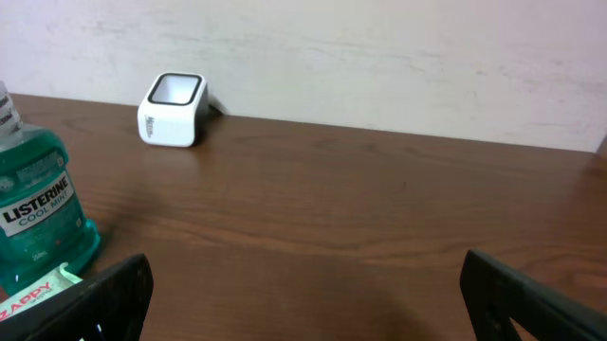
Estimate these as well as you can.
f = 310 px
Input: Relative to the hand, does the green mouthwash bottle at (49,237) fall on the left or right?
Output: left
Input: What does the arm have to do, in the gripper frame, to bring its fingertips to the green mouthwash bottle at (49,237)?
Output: left by 19.7 centimeters, then down by 7.7 centimeters, then forward by 12.1 centimeters
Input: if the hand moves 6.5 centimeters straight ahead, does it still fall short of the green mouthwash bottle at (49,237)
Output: yep
